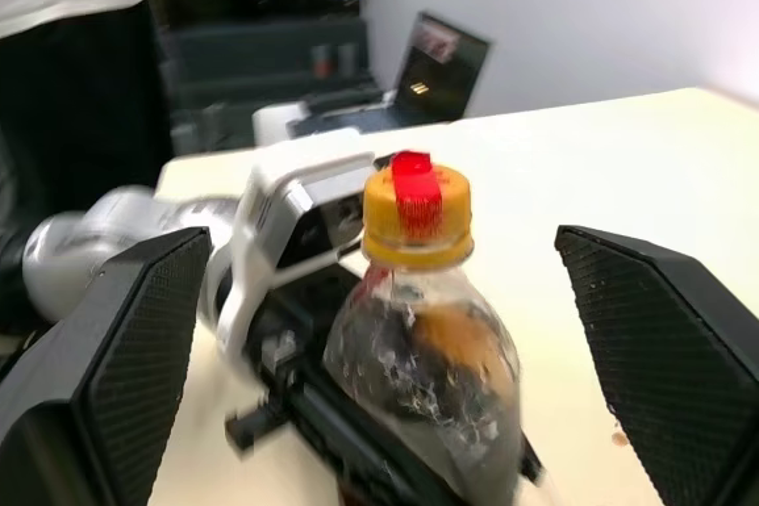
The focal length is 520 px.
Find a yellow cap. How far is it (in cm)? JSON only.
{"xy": [438, 242], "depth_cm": 13.1}
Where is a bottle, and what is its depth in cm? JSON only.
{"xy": [421, 351], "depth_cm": 14.1}
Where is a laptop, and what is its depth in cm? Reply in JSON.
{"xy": [457, 65], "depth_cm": 96.8}
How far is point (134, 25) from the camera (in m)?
0.90
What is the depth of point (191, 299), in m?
0.09
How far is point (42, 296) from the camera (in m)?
0.28
